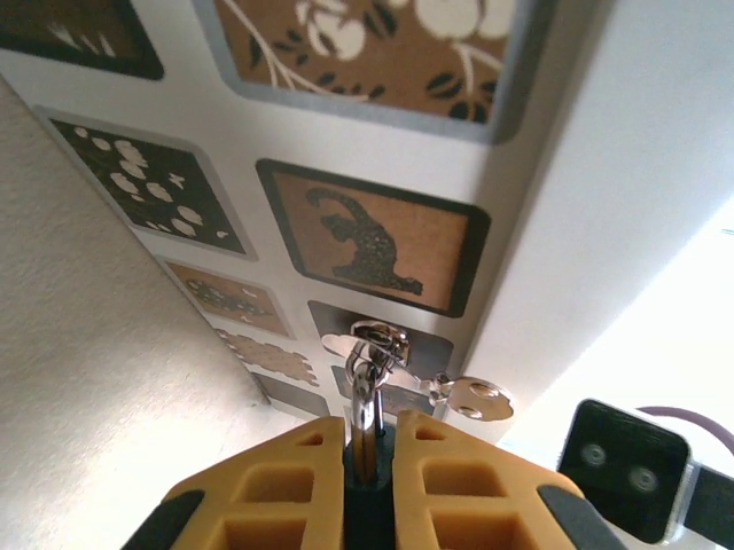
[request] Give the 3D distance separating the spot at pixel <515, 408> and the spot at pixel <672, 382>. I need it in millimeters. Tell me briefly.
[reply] Looks like 758 mm.
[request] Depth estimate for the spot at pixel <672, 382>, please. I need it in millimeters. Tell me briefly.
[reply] Looks like 684 mm.
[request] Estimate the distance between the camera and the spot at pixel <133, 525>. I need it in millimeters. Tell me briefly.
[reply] 119 mm or so.
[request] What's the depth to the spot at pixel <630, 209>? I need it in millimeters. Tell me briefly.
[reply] Around 43 mm.
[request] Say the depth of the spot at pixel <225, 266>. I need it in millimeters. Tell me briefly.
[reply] Approximately 88 mm.
